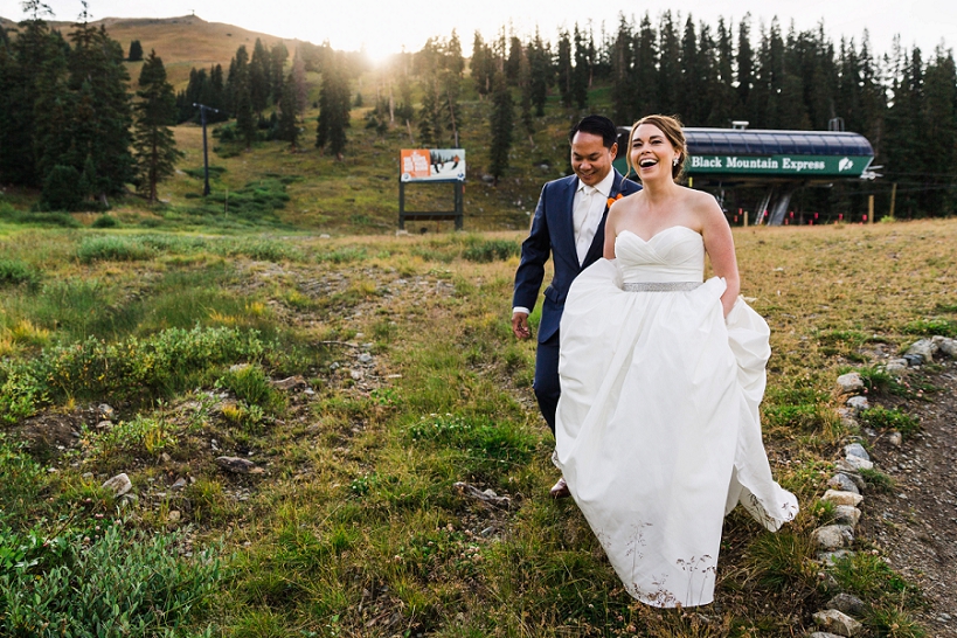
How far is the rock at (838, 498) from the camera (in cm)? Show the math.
Opposite edges: (823, 495), (862, 501)
Actual size ≈ 25.7 cm
Apparent size = √((862 − 823)² + (501 − 495)²) = 39 px
Focal length ≈ 570 px
Depth = focal length × actual size ÷ apparent size = 570 × 25.7 ÷ 39 = 375.6 cm
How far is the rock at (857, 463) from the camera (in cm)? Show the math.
Opposite edges: (844, 458), (872, 468)
Actual size ≈ 21.6 cm
Apparent size = √((872 − 844)² + (468 − 458)²) = 30 px
Depth = focal length × actual size ÷ apparent size = 570 × 21.6 ÷ 30 = 410.4 cm
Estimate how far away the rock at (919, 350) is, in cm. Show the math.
Opposite edges: (906, 352), (936, 352)
Actual size ≈ 34.0 cm
Apparent size = 936 − 906 = 30 px
Depth = focal length × actual size ÷ apparent size = 570 × 34.0 ÷ 30 = 646.0 cm
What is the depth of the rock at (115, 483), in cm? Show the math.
Opposite edges: (102, 488), (128, 476)
Actual size ≈ 20.9 cm
Apparent size = √((128 − 102)² + (488 − 476)²) = 29 px
Depth = focal length × actual size ÷ apparent size = 570 × 20.9 ÷ 29 = 410.8 cm
